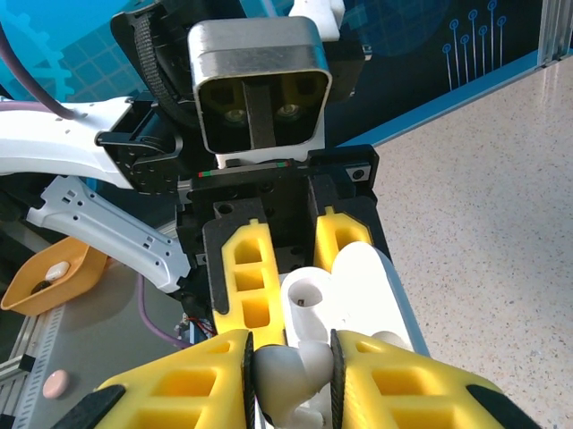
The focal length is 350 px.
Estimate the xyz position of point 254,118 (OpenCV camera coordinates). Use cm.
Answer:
(-1.1, -3.4, 12.1)

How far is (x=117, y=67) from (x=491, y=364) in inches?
28.32

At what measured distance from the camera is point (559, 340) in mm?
391

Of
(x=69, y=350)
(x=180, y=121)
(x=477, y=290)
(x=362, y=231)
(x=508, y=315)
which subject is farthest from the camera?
(x=69, y=350)

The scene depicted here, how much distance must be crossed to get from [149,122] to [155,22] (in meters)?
0.098

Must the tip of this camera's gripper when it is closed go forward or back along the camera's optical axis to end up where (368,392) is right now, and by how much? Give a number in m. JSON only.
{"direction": "back", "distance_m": 0.033}

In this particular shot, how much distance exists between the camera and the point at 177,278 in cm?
46.2

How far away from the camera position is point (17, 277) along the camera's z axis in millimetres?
841

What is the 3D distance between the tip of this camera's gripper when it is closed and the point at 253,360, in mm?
14

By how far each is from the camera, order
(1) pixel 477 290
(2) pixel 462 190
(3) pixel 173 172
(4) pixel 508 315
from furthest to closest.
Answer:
(2) pixel 462 190, (1) pixel 477 290, (4) pixel 508 315, (3) pixel 173 172

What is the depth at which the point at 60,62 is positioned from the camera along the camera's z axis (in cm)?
58.6

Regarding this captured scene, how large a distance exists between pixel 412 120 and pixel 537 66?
0.269 m

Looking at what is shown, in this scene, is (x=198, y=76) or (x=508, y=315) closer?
(x=198, y=76)

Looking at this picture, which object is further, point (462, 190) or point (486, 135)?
point (486, 135)

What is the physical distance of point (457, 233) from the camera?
525mm

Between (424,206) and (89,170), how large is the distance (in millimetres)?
489

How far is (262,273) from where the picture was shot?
13.1 cm

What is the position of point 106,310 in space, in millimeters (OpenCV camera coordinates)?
(-382, 195, 731)

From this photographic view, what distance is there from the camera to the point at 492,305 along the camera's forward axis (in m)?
0.442

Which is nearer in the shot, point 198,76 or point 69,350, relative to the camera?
point 198,76

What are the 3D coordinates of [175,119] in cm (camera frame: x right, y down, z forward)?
(-6.9, -6.1, 21.5)

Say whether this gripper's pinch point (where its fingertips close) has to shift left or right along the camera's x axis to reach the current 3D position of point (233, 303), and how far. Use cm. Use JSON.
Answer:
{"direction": "left", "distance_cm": 2.1}

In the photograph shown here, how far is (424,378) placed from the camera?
66 millimetres

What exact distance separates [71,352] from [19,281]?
288mm

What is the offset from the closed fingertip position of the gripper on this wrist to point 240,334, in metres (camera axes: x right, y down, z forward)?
(-0.013, -0.006, -0.008)

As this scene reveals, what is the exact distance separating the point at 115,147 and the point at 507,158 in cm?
58.6

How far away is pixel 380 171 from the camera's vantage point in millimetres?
675
